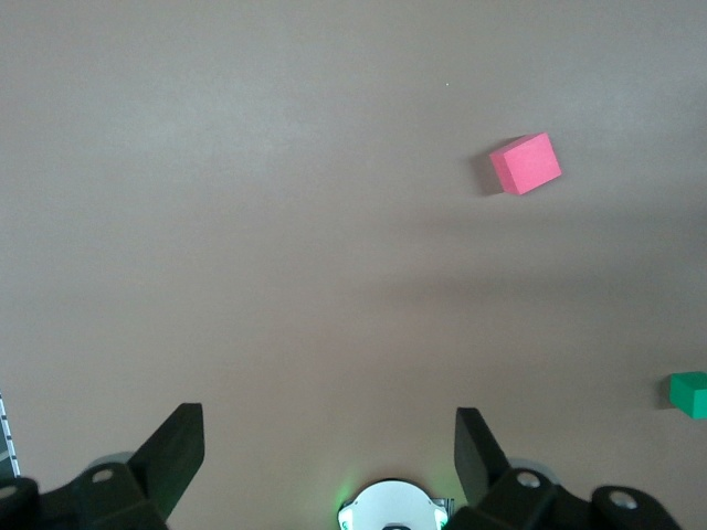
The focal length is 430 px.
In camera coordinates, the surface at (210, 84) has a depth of 23 in.
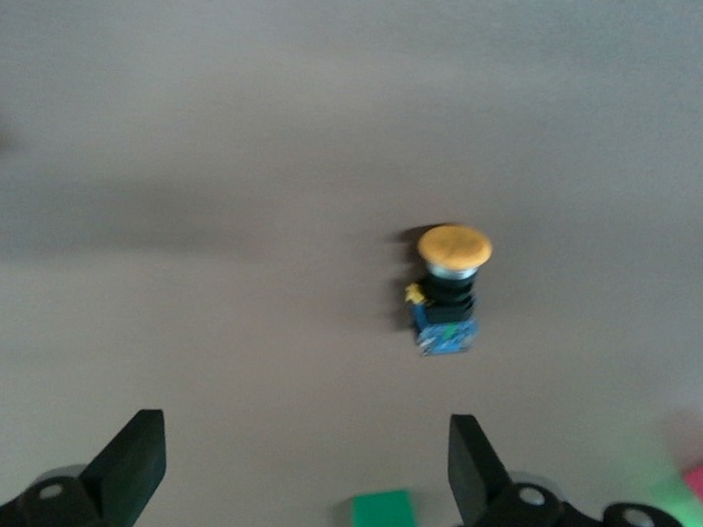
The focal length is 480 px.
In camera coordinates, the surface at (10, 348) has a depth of 11 in.
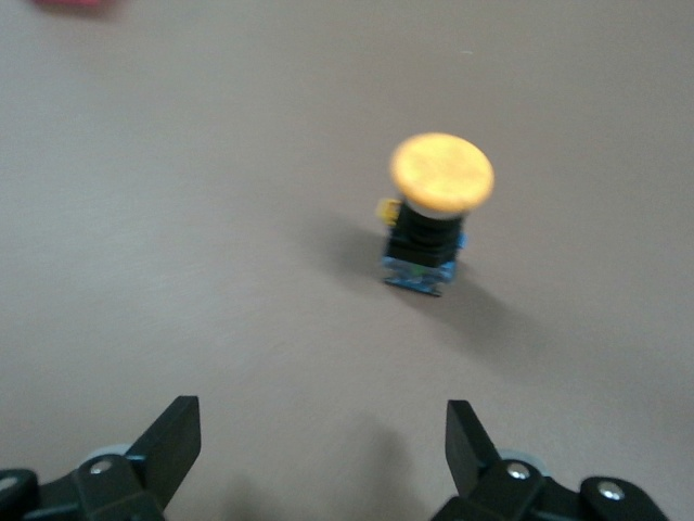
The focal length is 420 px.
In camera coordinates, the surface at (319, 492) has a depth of 6 in.
